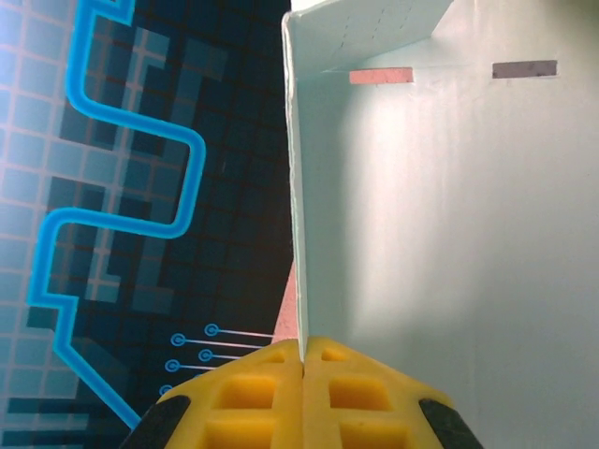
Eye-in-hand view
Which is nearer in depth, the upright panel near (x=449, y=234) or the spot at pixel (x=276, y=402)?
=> The spot at pixel (x=276, y=402) is closer to the camera.
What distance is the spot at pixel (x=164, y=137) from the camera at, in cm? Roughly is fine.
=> Depth: 41cm.
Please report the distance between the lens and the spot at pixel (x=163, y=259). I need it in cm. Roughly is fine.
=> 44cm from the camera.
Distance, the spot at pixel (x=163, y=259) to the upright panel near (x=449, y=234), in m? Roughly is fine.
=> The distance is about 0.38m.
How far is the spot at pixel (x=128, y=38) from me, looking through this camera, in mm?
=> Looks like 382mm.
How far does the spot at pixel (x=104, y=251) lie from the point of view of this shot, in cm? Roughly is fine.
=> Estimated at 42cm.
